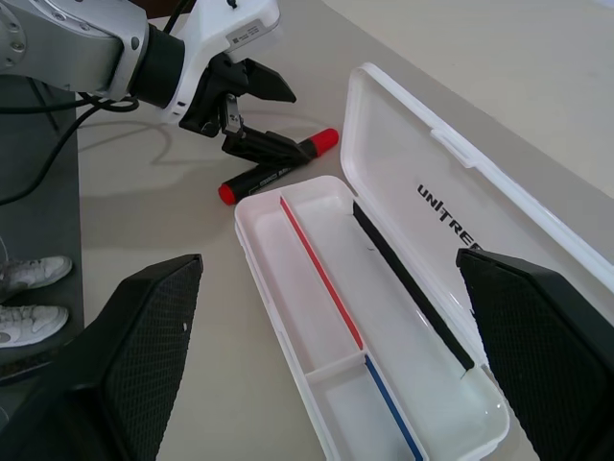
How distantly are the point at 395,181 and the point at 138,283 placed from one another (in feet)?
0.645

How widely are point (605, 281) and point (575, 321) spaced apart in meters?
0.092

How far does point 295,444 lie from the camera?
18.8cm

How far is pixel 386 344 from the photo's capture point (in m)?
0.223

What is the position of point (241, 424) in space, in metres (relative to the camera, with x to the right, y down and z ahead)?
(-0.031, 0.100, 0.193)

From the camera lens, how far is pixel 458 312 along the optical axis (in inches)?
8.61

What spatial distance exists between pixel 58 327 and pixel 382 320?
0.942 meters

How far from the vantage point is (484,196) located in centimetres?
17.5

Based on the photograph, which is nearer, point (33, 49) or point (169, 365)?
point (169, 365)

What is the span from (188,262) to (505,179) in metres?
0.137

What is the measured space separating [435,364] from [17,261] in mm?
1097

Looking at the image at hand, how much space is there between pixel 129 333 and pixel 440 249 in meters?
0.192

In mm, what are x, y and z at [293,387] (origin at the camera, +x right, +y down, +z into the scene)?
(-5, 86, 207)

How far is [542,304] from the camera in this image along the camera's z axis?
0.226 feet

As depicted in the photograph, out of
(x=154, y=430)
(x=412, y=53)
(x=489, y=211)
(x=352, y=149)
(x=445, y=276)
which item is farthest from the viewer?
(x=412, y=53)

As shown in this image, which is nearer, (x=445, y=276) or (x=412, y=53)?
(x=445, y=276)

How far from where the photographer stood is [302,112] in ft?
1.254

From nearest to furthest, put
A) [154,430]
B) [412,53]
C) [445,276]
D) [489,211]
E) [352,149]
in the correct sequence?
[154,430], [489,211], [445,276], [352,149], [412,53]

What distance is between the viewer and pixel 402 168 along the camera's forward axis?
0.760 feet

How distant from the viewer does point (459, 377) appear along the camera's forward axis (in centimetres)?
20.9

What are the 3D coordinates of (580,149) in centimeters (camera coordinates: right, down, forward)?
(25.2, -7.3, 33.8)

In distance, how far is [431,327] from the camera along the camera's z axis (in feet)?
0.753

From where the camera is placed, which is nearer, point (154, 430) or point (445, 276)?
point (154, 430)
